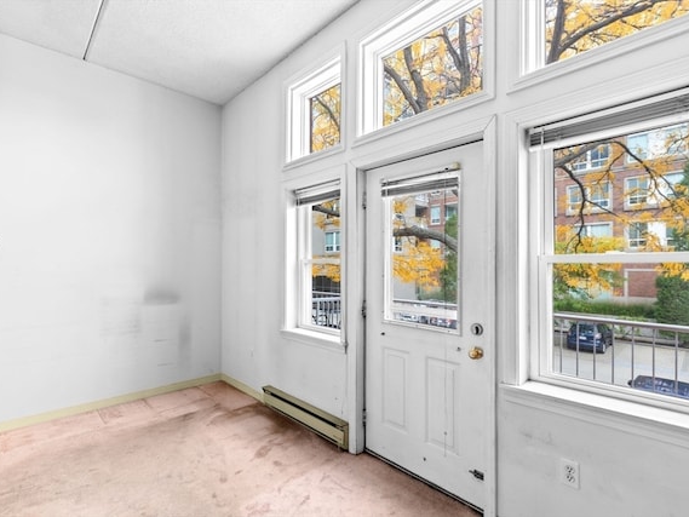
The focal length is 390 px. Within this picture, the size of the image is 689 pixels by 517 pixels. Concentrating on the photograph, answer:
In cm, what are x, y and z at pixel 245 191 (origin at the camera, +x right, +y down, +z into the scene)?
(-101, -68, 401)

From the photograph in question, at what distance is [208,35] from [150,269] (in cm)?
220

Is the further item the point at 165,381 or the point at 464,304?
the point at 165,381

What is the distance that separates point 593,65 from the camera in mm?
1657

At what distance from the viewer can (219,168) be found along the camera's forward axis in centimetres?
437

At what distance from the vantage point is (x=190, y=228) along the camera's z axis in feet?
13.7

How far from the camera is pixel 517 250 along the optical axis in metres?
1.89

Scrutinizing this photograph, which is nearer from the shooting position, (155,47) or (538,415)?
(538,415)

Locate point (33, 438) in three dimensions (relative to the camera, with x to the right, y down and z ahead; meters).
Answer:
(-2.34, 1.36, 2.98)

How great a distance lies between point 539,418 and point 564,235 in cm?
87

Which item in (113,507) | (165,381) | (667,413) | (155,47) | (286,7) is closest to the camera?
(667,413)

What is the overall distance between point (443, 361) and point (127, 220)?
319 cm

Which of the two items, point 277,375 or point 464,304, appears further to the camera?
point 277,375

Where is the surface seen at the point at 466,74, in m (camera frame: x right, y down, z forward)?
(0.73, -1.09, 2.31)

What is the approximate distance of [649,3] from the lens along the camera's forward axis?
163cm

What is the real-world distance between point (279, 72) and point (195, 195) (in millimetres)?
1567

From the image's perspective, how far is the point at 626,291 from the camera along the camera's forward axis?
1678mm

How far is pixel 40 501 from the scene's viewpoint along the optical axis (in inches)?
87.1

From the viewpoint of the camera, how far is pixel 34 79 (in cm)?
329

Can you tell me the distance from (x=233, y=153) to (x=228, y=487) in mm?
3150

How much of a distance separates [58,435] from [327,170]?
291cm

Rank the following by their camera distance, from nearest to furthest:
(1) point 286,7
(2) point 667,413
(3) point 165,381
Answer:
(2) point 667,413
(1) point 286,7
(3) point 165,381

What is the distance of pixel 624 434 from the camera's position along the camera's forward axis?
1573 mm
